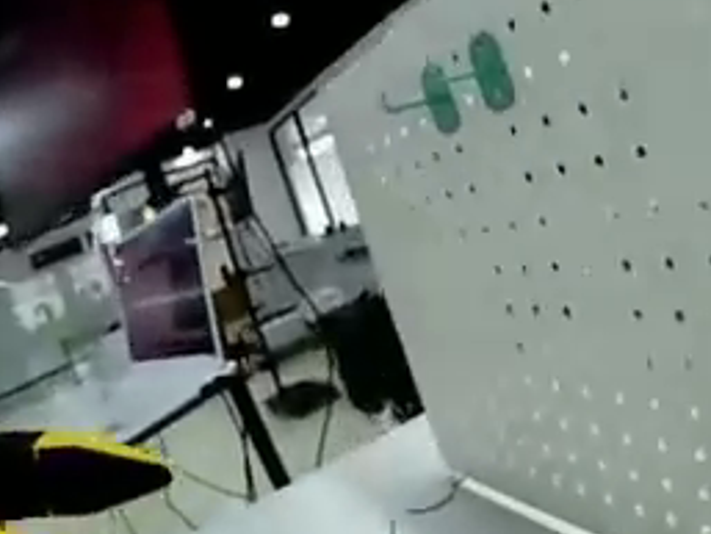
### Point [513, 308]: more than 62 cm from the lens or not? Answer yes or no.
No.

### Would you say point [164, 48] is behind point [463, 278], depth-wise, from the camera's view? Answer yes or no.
Yes.

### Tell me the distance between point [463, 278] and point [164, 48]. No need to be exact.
Approximately 45 cm.

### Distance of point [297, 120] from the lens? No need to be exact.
Point [297, 120] sits about 580 cm away.

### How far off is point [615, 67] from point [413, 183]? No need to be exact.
Close to 20 cm.

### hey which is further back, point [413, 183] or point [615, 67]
Point [413, 183] is more distant.

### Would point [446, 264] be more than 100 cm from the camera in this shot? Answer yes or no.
No.

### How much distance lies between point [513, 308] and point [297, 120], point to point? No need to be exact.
Approximately 570 cm.

